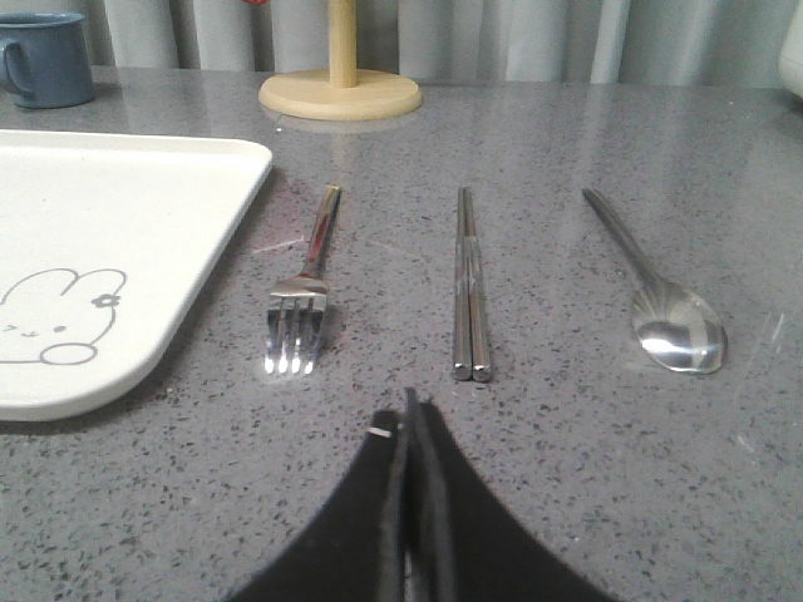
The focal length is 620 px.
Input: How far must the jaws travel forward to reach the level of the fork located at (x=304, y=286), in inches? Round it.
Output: 6
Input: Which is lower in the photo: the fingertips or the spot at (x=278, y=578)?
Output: the spot at (x=278, y=578)
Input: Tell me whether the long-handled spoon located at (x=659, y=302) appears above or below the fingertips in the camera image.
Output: above
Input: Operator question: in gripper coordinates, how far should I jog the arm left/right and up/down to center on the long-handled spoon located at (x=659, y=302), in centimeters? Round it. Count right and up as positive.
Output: (12, -4)
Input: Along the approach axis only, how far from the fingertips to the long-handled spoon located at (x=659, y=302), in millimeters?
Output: 166
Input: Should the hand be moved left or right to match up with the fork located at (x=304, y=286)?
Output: left
